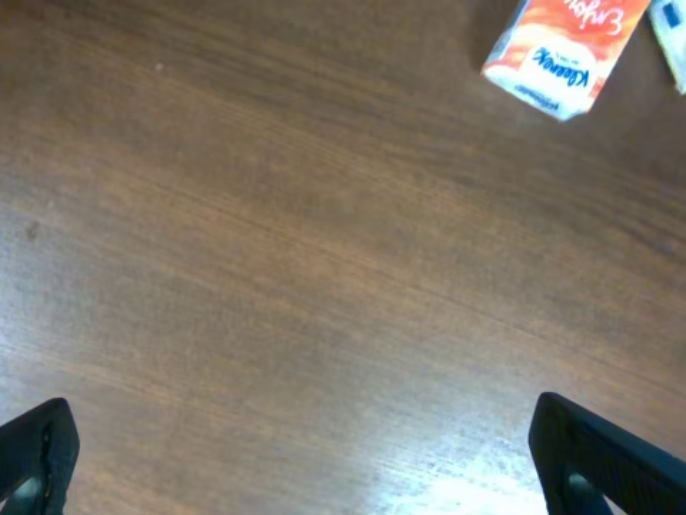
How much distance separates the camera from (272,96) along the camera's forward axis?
0.807ft

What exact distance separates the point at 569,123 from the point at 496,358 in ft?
0.458

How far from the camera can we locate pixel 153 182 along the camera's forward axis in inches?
9.51

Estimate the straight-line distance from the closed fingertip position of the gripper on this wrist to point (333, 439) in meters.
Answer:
0.188

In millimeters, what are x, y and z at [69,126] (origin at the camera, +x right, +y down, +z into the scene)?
(-144, -69, 233)

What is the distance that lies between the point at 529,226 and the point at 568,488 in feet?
0.679

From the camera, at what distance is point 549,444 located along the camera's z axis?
3.59 inches

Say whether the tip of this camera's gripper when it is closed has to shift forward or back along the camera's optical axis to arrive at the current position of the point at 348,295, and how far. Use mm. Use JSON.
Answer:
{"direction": "forward", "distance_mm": 167}

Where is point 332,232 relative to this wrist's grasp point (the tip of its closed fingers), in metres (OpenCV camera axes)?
(0.002, -0.048, 0.163)

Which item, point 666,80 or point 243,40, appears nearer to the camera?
point 243,40

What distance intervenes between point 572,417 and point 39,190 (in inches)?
10.18

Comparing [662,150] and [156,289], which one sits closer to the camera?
[156,289]

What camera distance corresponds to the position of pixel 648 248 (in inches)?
11.17

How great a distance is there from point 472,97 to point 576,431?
0.707ft

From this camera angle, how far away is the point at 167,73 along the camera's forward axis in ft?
0.779

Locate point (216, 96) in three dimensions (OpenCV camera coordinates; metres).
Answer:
(-0.067, -0.085, 0.242)

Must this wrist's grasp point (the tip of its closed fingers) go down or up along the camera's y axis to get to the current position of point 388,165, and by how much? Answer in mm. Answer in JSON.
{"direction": "up", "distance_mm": 85}

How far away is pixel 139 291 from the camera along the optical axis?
0.806 ft

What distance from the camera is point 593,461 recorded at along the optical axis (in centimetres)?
7.8

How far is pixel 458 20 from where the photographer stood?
0.256 metres

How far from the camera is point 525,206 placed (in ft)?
0.890

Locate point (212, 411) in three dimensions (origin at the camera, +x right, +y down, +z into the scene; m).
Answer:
(-0.074, 0.087, 0.258)

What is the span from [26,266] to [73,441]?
7.42 inches

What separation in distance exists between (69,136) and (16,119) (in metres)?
0.028

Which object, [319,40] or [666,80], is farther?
[666,80]
